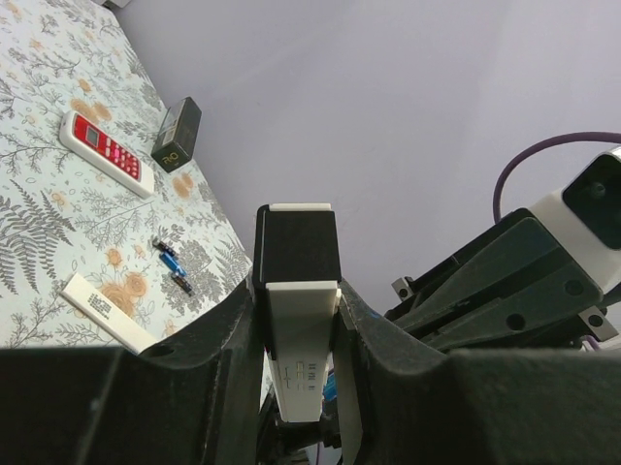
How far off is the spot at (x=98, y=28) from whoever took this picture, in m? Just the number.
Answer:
0.622
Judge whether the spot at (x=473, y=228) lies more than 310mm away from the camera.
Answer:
Yes
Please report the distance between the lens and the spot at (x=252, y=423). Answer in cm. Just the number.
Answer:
10.7
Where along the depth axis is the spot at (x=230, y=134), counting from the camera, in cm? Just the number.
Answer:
76.0
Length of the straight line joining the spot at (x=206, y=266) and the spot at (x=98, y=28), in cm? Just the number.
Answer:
43.6
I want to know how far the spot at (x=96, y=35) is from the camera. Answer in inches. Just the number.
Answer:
23.9
